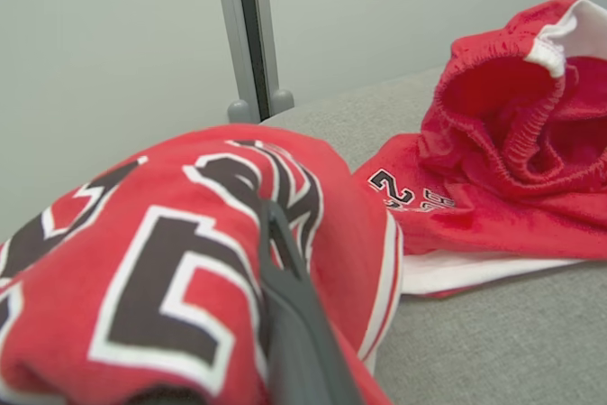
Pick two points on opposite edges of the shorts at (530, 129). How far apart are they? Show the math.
Physical size ≈ 13.7 cm
Edge pixels: (510, 20), (557, 267)
Apparent size = √((557 - 510)² + (267 - 20)²) = 251 px
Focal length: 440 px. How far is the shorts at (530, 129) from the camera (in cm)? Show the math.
Distance from the camera = focal length × physical size / apparent size = 440 × 13.7 / 251 = 24.0 cm
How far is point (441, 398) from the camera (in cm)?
21.0
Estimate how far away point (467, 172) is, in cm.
27.9
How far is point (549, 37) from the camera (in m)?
0.225
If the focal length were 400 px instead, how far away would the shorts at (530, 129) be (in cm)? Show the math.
Distance from the camera = focal length × physical size / apparent size = 400 × 13.7 / 251 = 21.8 cm
